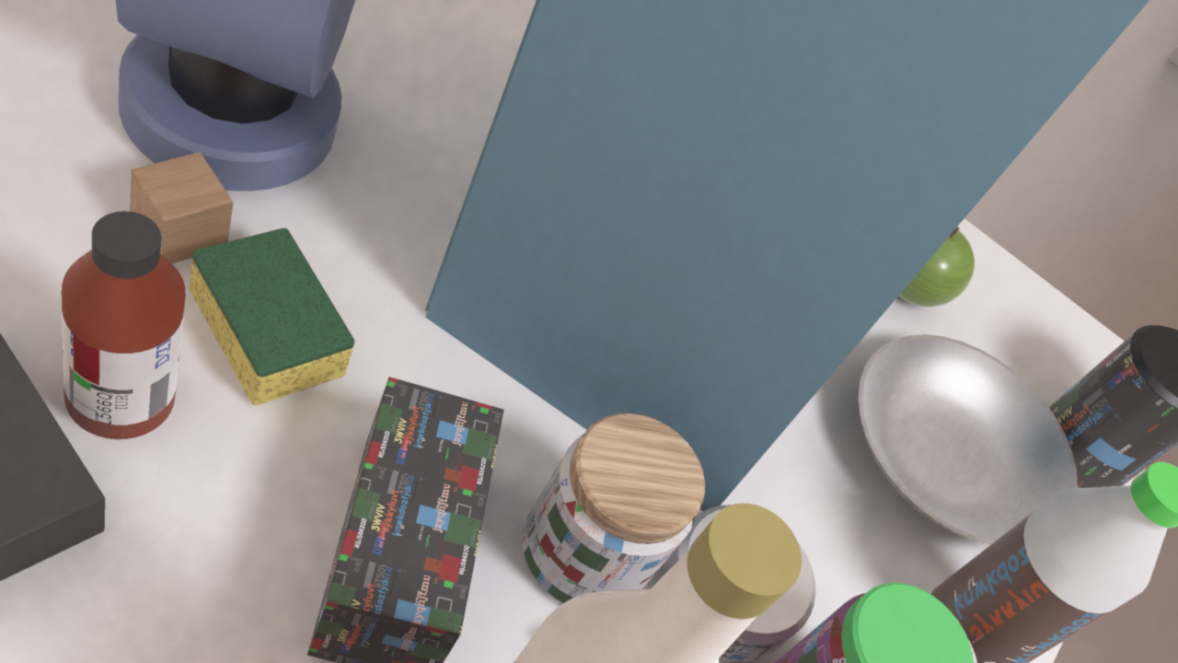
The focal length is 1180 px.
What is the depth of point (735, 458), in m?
0.681
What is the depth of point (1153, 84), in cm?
281.7
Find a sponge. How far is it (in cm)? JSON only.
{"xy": [270, 315], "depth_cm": 66.4}
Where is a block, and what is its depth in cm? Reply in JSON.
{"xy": [182, 204], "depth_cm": 68.1}
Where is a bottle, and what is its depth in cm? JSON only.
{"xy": [1062, 566], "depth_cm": 61.3}
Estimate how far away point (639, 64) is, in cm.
55.0
